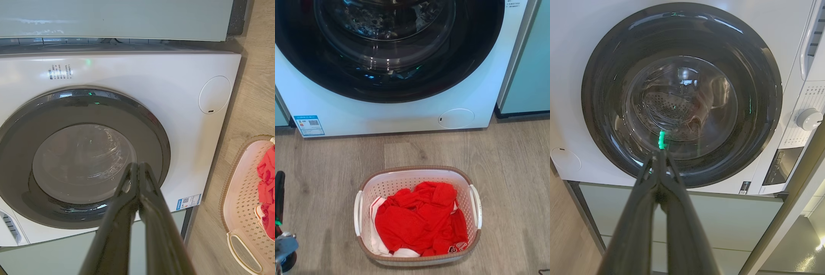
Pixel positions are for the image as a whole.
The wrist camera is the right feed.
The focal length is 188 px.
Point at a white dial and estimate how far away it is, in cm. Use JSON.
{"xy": [809, 119], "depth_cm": 42.9}
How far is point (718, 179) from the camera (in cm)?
54.3
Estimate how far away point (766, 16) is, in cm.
34.0
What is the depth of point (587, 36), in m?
0.406
